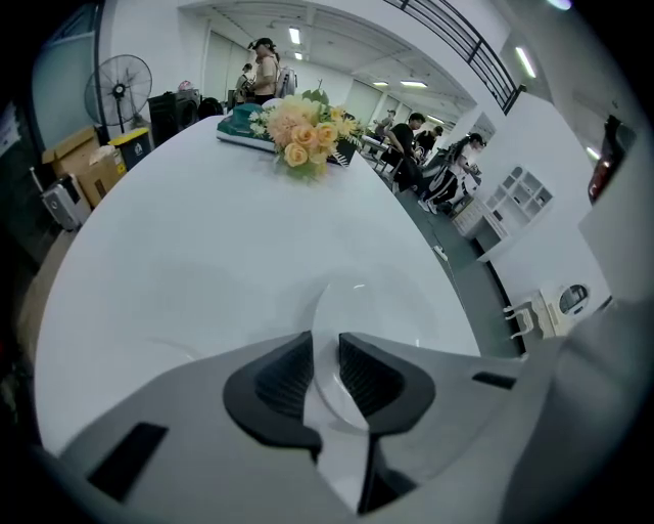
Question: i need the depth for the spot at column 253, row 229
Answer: Approx. 16.6 cm

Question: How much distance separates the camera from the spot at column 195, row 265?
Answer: Approx. 12.3 cm

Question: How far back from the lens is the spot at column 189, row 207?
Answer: Approx. 15.4 cm

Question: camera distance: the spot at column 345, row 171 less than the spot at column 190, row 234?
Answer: No

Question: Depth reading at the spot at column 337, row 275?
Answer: Approx. 16.8 cm

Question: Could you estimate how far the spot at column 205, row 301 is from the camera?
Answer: Approx. 11.2 cm

